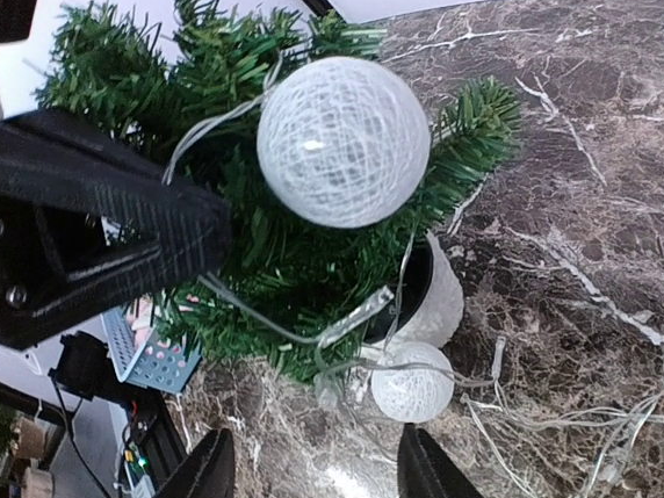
Query: Can you tell how far the white ball seen at (343, 138) is from the camera?
Result: approx. 9.5 centimetres
Query: I'd like to know the distance between the basket seen at (159, 367) and the white ball seen at (343, 138).
Result: approx. 41.9 centimetres
Query: In the real world, how wide is the white ball seen at (343, 138)?
Result: approx. 4.8 centimetres
